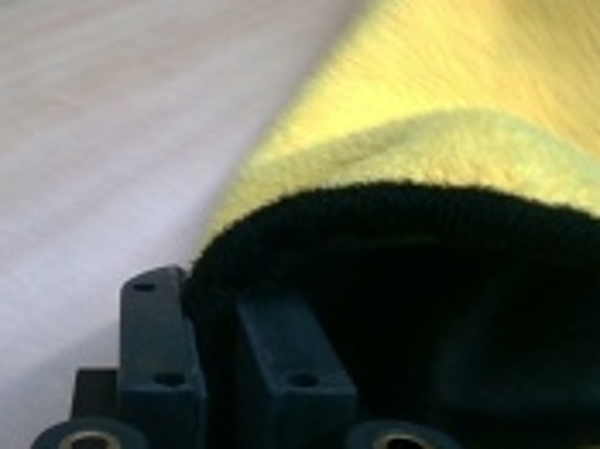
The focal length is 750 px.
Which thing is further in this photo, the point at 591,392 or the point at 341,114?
the point at 341,114

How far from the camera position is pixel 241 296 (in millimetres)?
102

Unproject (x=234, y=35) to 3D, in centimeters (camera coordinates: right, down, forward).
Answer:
(-1.8, -5.1, 20.6)

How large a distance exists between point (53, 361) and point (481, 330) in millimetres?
86

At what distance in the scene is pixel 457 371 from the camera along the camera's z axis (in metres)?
0.15

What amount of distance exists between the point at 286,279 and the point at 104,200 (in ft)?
0.22

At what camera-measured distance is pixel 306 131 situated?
183 mm

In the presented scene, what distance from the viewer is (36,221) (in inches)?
5.96

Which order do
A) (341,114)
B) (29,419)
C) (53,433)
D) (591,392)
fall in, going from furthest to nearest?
1. (341,114)
2. (591,392)
3. (29,419)
4. (53,433)

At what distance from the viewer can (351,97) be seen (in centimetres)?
19.3

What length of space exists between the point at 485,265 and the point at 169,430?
10.8cm

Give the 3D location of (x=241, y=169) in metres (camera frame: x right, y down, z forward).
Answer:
(-0.014, -0.013, 0.176)

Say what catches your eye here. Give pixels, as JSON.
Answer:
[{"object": "black hem", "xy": [498, 214]}]

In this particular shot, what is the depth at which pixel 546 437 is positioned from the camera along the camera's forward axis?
0.15 metres

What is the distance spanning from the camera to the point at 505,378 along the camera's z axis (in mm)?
154

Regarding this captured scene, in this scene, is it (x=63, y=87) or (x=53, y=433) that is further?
(x=63, y=87)

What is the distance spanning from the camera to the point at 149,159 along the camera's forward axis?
170mm

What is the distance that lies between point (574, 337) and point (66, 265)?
0.11m
